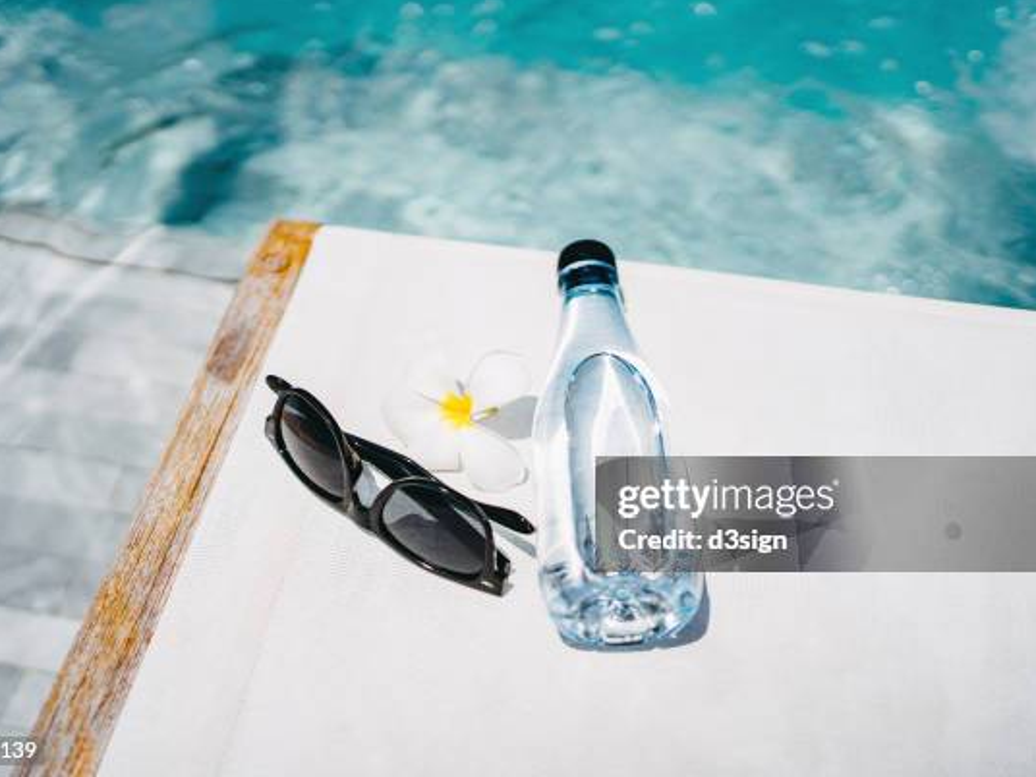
Could you tell me how long the water bottle seen at 569,453 is in the real world?
a. 42.1 centimeters b. 20.3 centimeters c. 87.3 centimeters d. 180.9 centimeters
-> b.
Width across the water bottle seen at 569,453, please.
a. 6.4 centimeters b. 9.9 centimeters c. 4.1 centimeters d. 2.7 centimeters
-> a.
What's the span of the sunglasses lens seen at 437,528 along its longest direction?
a. 3.5 centimeters b. 5.3 centimeters
-> b.
What length does the white flower petal seen at 422,430 have?
a. 8.0 centimeters b. 3.1 centimeters c. 5.0 centimeters
-> c.
To pick up the white frangipani flower, how wide is it across?
a. 15.0 centimeters b. 7.2 centimeters
-> b.
